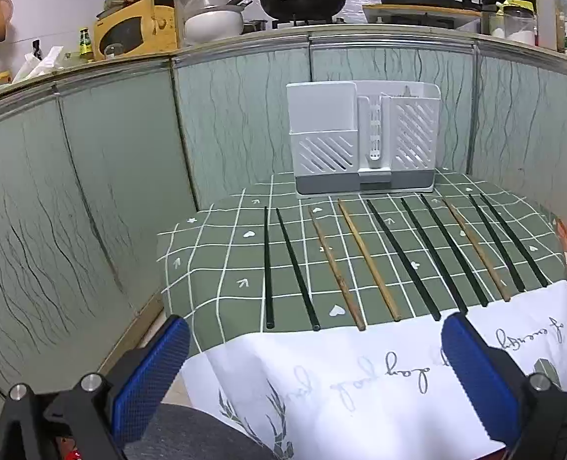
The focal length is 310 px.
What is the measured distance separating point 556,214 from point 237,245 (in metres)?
0.987

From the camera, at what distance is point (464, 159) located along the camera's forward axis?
73.6 centimetres

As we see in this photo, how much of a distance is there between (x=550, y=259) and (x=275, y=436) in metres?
0.398

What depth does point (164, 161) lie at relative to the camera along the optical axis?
90.4cm

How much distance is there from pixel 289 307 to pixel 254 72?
28.85 inches

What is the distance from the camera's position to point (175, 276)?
37.4cm

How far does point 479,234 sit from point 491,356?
0.356 meters

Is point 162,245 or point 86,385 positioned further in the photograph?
point 162,245

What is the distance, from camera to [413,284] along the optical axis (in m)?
0.299

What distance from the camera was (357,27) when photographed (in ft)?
2.146

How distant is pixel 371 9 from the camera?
2.465 feet

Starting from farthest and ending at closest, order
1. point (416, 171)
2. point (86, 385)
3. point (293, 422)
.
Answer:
point (416, 171)
point (293, 422)
point (86, 385)

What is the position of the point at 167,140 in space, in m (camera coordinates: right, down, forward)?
(-0.378, -0.286, 0.903)

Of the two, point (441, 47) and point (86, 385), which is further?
point (441, 47)

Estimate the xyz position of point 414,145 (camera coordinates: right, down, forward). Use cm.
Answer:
(20.4, -13.5, 43.8)

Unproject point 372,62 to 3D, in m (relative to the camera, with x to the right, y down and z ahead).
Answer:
(0.224, -0.444, 0.689)

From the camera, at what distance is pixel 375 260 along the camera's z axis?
0.339 m

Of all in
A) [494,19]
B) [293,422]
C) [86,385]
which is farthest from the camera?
[494,19]

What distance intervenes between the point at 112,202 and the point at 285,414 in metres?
0.697

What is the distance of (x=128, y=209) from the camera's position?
76.7cm

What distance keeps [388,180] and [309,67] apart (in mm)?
470

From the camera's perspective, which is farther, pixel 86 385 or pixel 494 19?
pixel 494 19

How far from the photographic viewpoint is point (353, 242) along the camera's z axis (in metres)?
0.373
